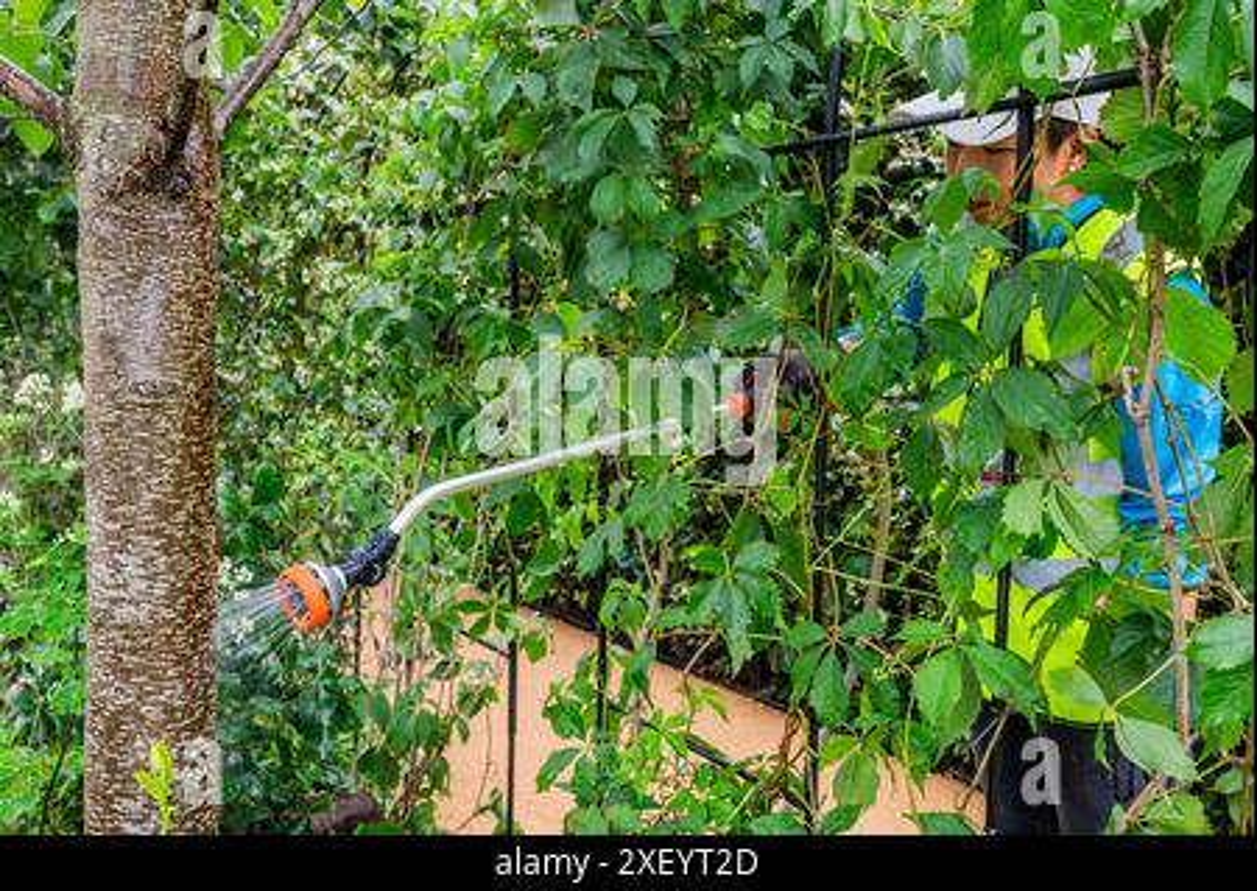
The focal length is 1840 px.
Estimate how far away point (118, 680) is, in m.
2.278
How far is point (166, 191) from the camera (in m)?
2.263
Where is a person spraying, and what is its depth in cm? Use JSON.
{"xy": [1079, 467], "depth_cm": 249.7}
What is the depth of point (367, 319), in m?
3.136
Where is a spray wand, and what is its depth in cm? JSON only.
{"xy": [372, 560], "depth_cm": 232.0}
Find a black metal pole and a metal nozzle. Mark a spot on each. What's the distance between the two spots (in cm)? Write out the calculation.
Black metal pole: at (822, 437), depth ≈ 258.0 cm
Metal nozzle: at (331, 582), depth ≈ 223.9 cm
Gap in the image plane ≈ 65.8 cm
Depth gap = 258.0 - 223.9 = 34.1 cm
Distance = sqrt(gap in the image plane^2 + depth gap^2) = sqrt(65.8^2 + 34.1^2) = 74.1 cm
